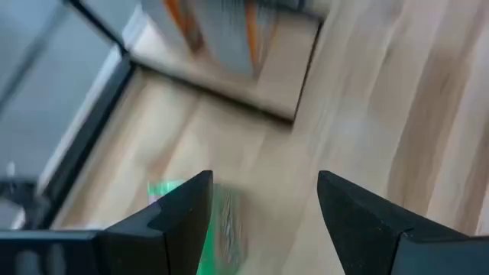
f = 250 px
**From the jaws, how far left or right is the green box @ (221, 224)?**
left by 0.036m

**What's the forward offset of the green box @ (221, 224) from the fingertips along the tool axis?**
around 0.119m

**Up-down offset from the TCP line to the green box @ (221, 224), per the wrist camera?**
down by 0.119m

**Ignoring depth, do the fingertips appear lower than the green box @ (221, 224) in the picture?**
no

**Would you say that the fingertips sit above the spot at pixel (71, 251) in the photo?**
yes

